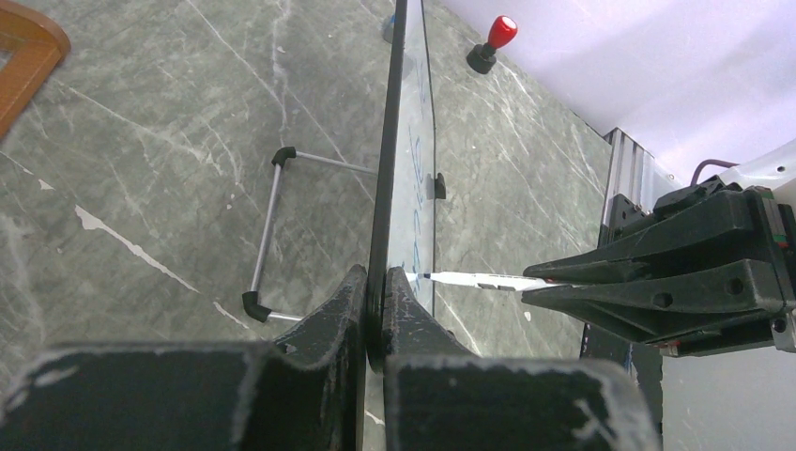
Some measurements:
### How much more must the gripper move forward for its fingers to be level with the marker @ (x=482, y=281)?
0.06 metres forward.

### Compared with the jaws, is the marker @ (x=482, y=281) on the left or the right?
I'm going with right.

